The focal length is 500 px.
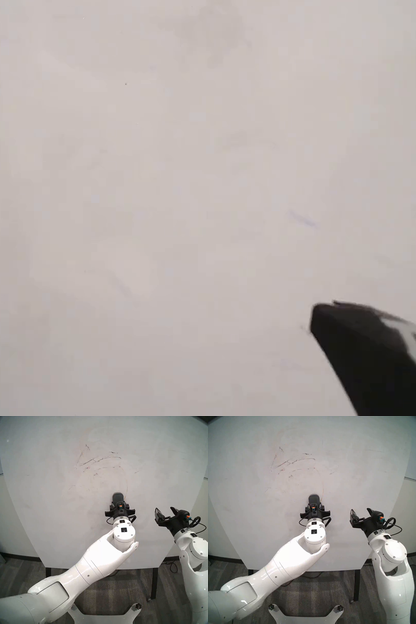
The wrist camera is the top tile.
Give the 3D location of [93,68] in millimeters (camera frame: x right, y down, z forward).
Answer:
(-49, -61, 211)

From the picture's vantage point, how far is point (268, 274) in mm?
225

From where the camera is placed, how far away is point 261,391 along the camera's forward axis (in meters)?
0.23

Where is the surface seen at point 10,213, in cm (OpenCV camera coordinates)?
(-8.8, 0.3, 21.5)

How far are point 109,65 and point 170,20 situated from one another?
1.30 inches

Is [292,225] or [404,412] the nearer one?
[404,412]

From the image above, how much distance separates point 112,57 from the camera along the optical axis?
211 mm

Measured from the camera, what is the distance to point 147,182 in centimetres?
21.8

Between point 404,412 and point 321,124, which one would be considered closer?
point 404,412

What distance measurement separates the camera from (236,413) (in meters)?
0.23

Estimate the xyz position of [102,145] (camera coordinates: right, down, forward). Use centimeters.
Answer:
(-4.6, -2.7, 21.5)

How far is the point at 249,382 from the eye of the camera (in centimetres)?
23.0

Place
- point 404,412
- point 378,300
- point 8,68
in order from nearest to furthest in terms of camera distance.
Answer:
1. point 404,412
2. point 8,68
3. point 378,300

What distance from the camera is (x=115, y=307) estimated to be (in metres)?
0.22

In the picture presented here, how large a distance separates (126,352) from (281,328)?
0.07m

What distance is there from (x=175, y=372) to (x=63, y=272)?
69 millimetres

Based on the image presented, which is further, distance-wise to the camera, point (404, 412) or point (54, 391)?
point (54, 391)

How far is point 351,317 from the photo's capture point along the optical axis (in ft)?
0.34

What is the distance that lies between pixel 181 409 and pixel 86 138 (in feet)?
0.43

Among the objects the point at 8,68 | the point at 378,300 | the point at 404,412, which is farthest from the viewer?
the point at 378,300

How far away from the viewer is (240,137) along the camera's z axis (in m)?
0.22

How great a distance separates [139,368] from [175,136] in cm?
10.7

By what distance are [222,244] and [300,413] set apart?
8.8 cm
